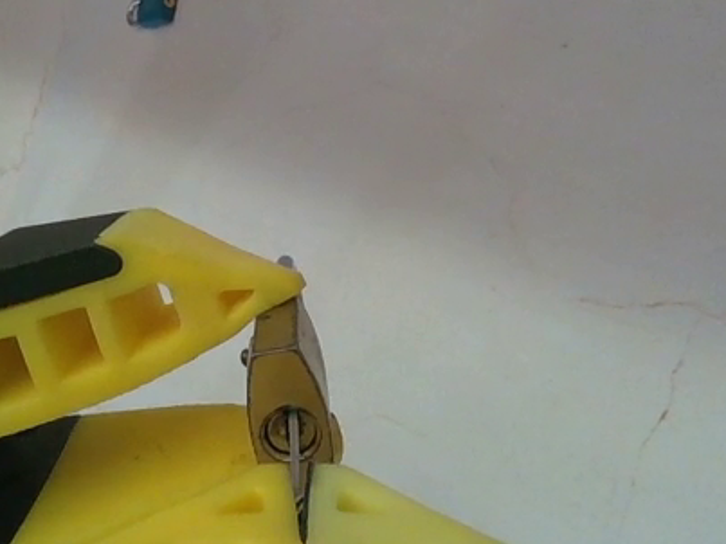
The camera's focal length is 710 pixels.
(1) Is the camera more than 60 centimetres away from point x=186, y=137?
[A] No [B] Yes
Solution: [A]
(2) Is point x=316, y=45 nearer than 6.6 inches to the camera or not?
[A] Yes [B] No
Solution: [B]
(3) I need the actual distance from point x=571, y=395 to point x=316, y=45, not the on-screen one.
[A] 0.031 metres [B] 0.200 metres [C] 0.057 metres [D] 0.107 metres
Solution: [B]
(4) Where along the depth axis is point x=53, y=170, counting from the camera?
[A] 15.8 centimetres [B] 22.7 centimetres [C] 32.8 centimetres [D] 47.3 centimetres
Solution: [D]
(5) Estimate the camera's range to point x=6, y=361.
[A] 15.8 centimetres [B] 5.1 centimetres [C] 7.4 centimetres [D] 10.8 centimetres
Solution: [D]
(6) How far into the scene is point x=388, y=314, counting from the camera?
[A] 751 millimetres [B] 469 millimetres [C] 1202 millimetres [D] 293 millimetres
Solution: [D]
